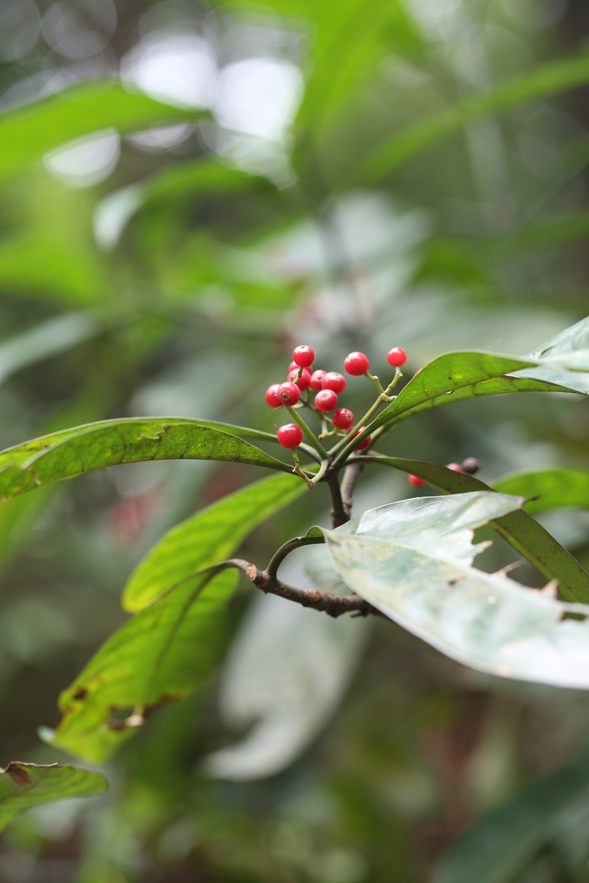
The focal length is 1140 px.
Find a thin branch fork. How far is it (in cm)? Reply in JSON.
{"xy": [303, 595], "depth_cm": 31.2}
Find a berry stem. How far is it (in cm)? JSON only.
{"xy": [364, 422], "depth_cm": 31.8}
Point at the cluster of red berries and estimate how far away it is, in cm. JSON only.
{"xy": [322, 391], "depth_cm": 33.4}
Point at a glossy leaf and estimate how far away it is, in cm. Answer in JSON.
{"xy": [460, 384], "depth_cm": 30.5}
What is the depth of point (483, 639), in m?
0.249
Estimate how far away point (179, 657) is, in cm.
38.6
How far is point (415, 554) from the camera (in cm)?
28.0
